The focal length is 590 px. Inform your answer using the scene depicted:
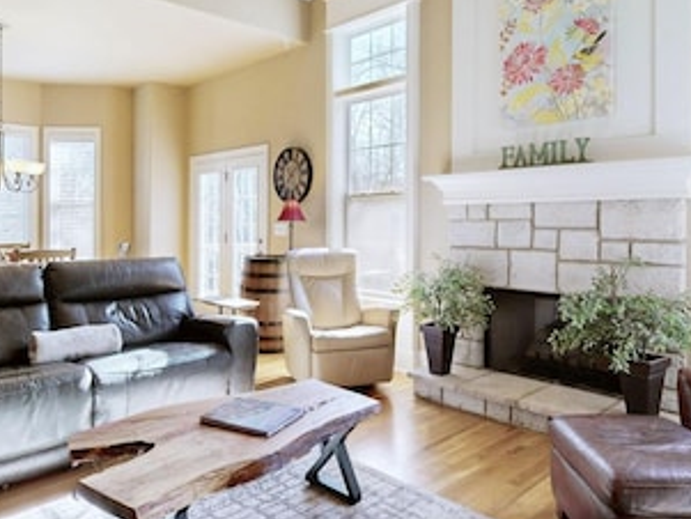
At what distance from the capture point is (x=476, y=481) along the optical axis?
2.76 meters

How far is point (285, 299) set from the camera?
5190 millimetres

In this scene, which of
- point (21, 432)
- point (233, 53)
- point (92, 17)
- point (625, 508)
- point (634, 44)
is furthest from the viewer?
point (233, 53)

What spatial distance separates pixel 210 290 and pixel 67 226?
6.10 feet

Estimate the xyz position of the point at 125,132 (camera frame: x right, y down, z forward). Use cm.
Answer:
(-267, -156, 703)

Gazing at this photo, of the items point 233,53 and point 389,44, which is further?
point 233,53

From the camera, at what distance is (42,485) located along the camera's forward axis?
268 cm

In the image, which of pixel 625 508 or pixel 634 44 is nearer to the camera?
pixel 625 508

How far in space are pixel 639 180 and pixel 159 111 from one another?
5374mm

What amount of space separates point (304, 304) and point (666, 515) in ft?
9.46

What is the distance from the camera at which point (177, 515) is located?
1.89m

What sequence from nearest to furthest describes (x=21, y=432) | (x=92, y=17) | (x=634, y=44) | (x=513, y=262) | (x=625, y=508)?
(x=625, y=508) < (x=21, y=432) < (x=634, y=44) < (x=513, y=262) < (x=92, y=17)

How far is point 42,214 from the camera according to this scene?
6.86 metres

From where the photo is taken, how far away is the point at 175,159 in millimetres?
6926

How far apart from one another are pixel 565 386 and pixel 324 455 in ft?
6.00

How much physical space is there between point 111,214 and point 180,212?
2.69ft

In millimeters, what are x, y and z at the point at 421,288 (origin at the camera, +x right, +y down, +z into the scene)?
(523, 186, 4065)

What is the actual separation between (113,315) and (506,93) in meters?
2.85

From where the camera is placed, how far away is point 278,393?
98.7 inches

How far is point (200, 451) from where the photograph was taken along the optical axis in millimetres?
1928

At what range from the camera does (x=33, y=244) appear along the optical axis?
686 cm

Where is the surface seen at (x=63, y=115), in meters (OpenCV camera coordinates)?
(-3.34, -1.71, 6.86)
